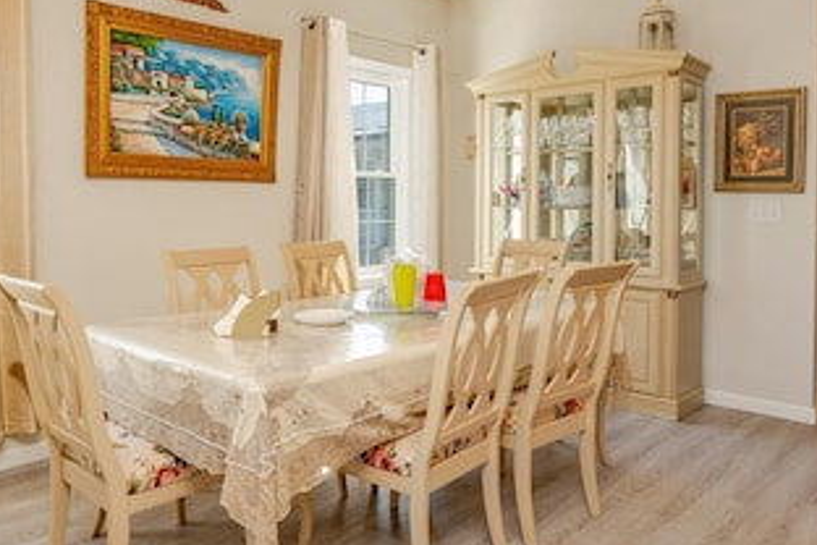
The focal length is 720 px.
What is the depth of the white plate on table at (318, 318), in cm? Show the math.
Opposite edges: (291, 317), (351, 317)
Actual size ≈ 21.3 cm
Size in the image = 351 - 291 = 60 px
Depth = focal length · actual size / size in the image = 720 · 21.3 / 60 = 255.6 cm
